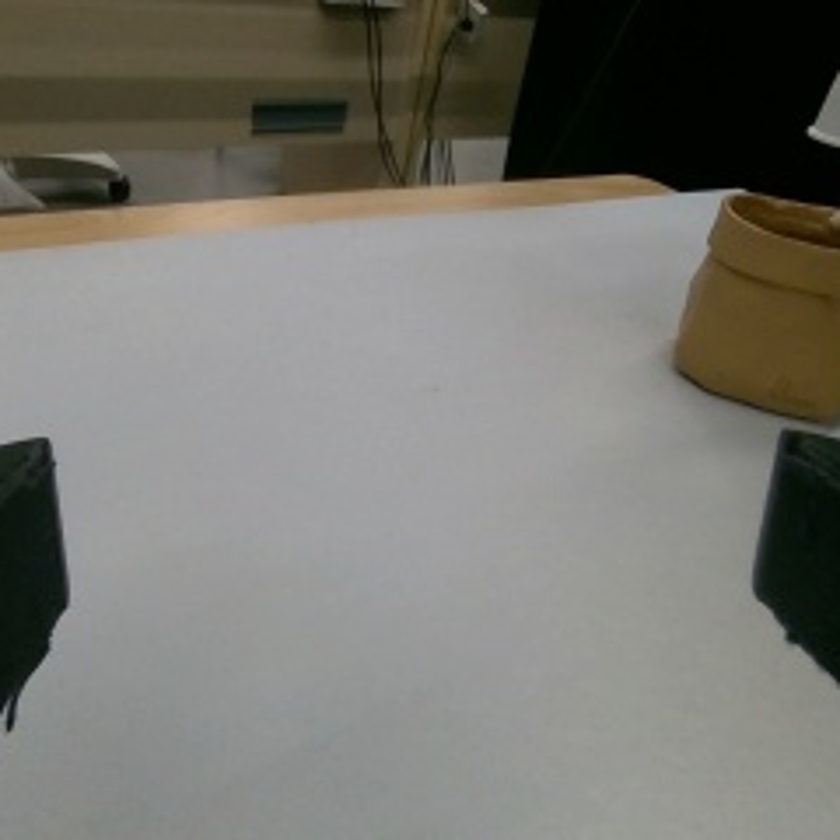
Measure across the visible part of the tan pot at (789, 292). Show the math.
Real span: about 9.3 cm
Edge pixels: (752, 403), (827, 206)
Span in the image = sqrt((827 - 752)^2 + (403 - 206)^2) = 211 px
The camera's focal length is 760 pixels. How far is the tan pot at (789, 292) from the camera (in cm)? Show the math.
Depth = focal length * real span / span in the image = 760 * 9.3 / 211 = 33.5 cm
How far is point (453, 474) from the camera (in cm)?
27.7
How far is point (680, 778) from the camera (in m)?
0.189
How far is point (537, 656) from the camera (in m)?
0.215
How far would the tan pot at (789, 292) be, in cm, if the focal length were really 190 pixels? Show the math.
Depth = focal length * real span / span in the image = 190 * 9.3 / 211 = 8.4 cm
